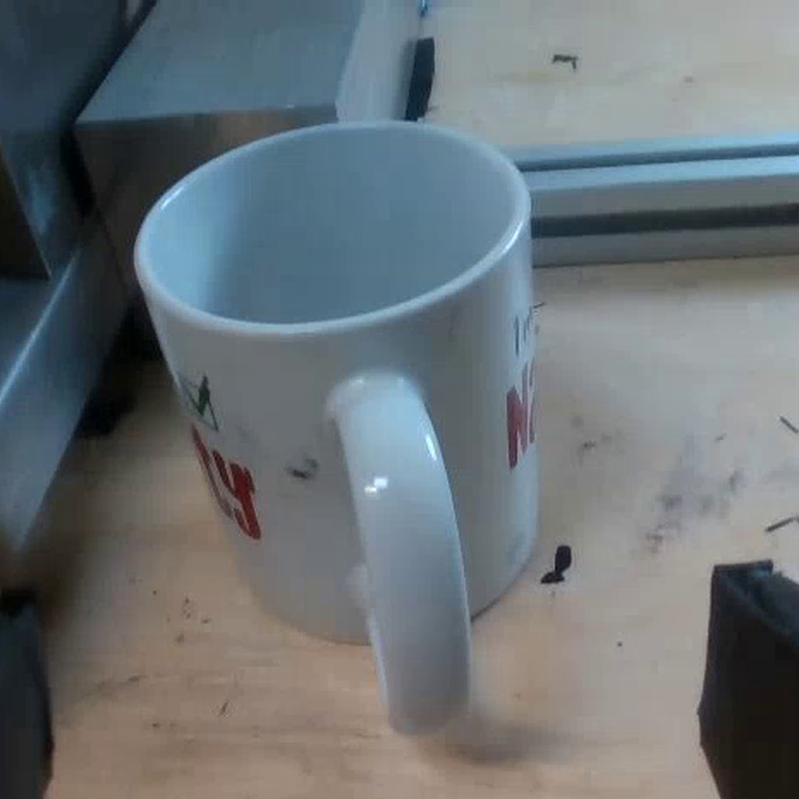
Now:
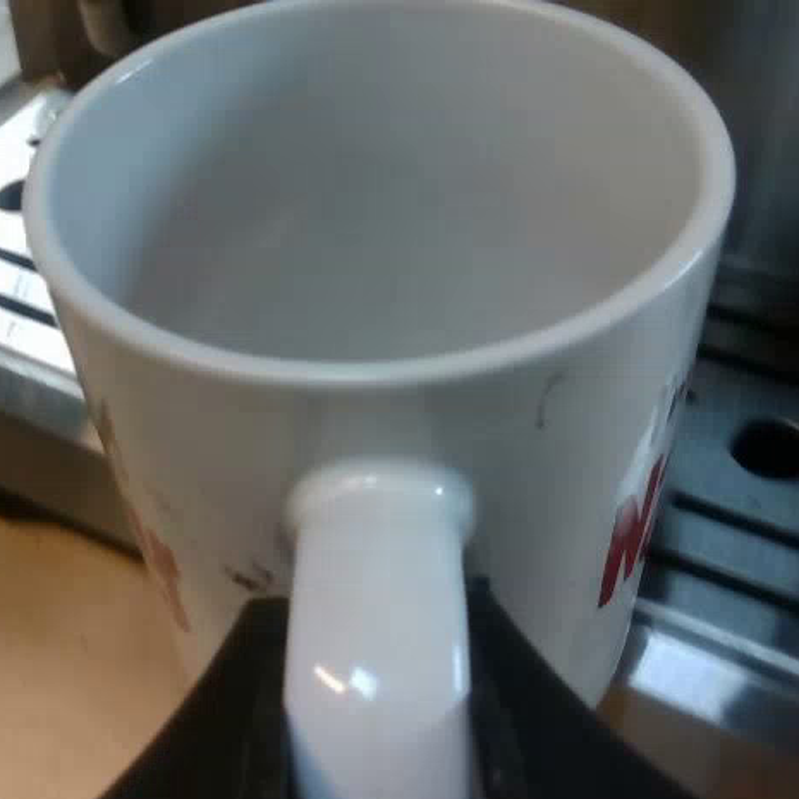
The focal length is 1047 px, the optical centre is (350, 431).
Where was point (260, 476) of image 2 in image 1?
moved
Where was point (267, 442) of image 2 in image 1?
moved
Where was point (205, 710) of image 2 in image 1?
on the gripper
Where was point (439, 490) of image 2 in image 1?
moved
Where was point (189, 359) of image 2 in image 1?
moved
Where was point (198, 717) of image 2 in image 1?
on the gripper
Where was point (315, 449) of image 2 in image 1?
moved
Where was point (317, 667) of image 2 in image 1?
moved
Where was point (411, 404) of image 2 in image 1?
moved
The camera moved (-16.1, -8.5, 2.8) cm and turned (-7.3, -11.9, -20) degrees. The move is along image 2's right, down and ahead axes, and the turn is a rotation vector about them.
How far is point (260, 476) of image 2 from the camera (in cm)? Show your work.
Same point in image 1: it moved, so can't triangulate
Depth by eye ≈ 11.1 cm
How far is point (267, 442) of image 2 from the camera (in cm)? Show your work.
Same point in image 1: it moved, so can't triangulate
Depth by eye ≈ 10.7 cm
